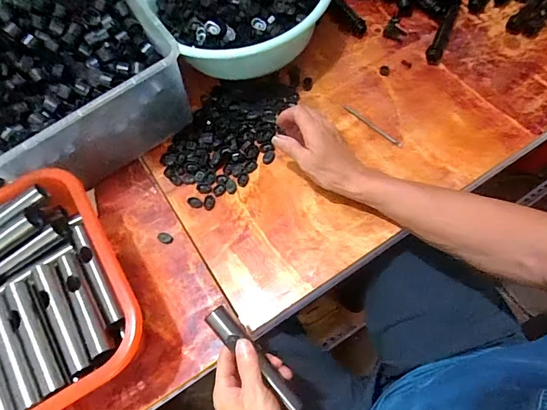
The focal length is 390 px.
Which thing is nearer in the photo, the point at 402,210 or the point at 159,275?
the point at 402,210

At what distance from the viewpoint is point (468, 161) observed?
1.795ft

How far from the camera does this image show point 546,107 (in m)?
0.566

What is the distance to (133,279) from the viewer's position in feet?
1.798

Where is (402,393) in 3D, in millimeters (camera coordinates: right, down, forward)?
(161, 236, 461)

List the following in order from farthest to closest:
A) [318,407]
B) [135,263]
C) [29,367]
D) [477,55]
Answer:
[477,55] > [135,263] > [318,407] > [29,367]

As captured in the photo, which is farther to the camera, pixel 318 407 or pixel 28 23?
pixel 28 23

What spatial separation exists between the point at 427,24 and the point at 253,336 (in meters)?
0.568

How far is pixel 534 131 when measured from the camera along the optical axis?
1.803 ft

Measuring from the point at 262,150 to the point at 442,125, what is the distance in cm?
26.8

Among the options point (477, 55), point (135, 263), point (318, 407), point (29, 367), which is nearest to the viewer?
point (29, 367)

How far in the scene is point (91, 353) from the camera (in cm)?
41.8

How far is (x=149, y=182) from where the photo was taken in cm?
61.7

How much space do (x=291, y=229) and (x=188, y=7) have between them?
0.370 meters

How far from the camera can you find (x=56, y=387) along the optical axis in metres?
0.401

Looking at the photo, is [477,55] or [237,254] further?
[477,55]

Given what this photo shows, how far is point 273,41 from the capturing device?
1.861 ft

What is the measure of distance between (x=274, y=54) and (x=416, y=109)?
0.226 meters

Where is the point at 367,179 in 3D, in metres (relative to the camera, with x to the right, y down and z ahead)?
(0.122, -0.031, 0.507)

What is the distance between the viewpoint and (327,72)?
66.0 cm

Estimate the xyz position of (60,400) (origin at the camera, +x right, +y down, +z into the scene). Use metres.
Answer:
(-0.217, 0.201, 0.393)

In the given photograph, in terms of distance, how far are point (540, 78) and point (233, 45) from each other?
0.457m

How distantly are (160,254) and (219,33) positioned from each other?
0.328 m
